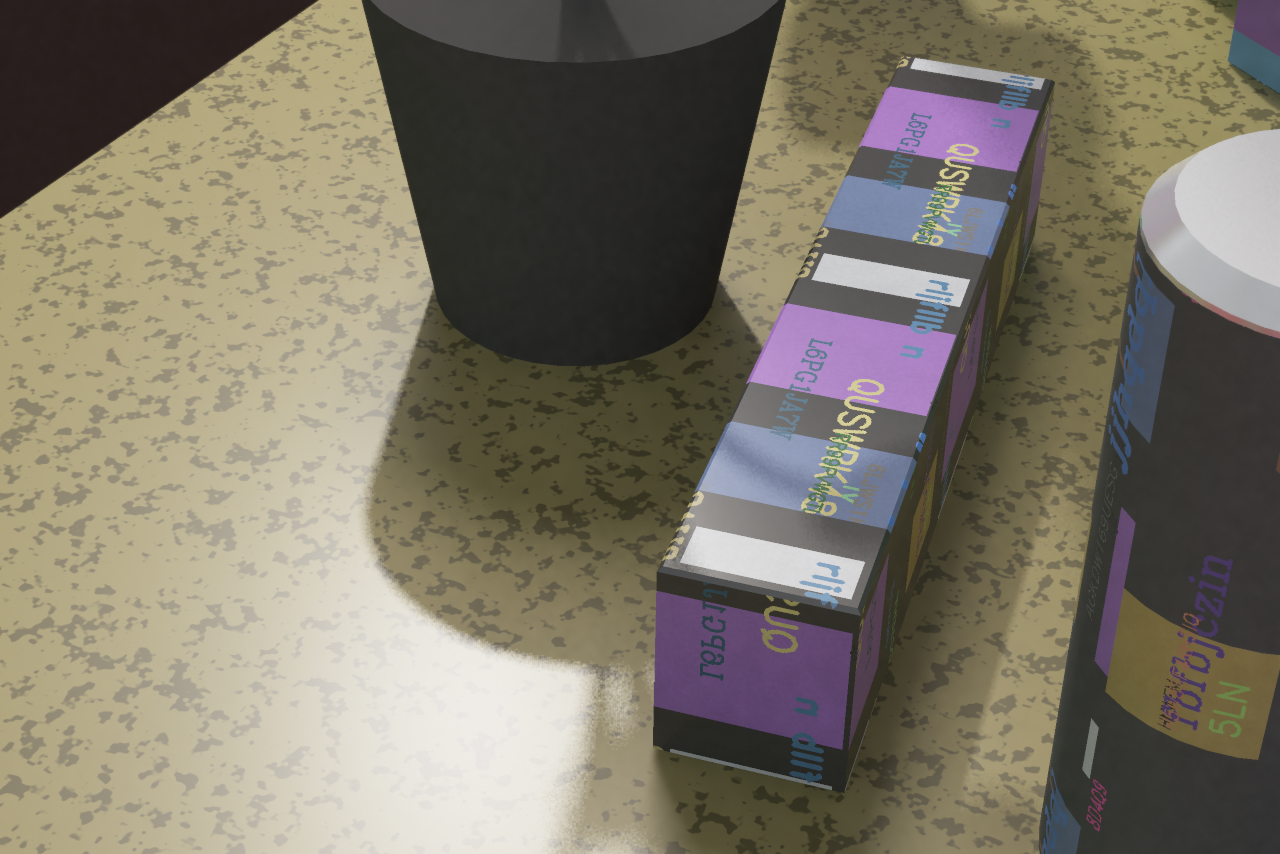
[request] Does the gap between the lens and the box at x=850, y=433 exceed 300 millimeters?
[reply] yep
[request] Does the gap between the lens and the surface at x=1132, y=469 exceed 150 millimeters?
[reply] yep
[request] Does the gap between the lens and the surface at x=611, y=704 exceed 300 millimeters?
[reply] yep
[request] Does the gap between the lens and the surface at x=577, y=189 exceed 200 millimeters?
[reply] yep
